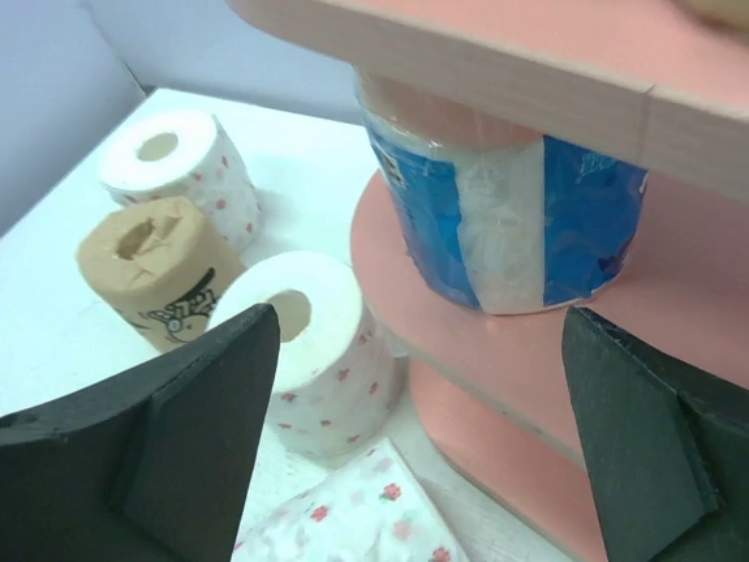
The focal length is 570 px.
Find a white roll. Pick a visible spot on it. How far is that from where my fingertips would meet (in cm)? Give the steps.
Where the fingertips would meet: pixel (419, 317), depth ~ 14.9 cm
White roll: pixel (172, 157), depth ~ 49.8 cm
Ahead = object depth - fingertip depth = 49.8 - 14.9 = 34.9 cm
Right of the fingertips ~ -22.5 cm
Down from the fingertips ~ -9.9 cm
Straight-line distance = sqrt(ahead**2 + right**2 + down**2) = sqrt(34.9**2 + (-22.5)**2 + (-9.9)**2) = 42.7 cm
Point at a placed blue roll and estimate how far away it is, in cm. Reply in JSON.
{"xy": [517, 215], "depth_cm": 19.4}
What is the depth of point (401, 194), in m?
0.215
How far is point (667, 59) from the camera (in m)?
0.084
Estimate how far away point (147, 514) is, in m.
0.080
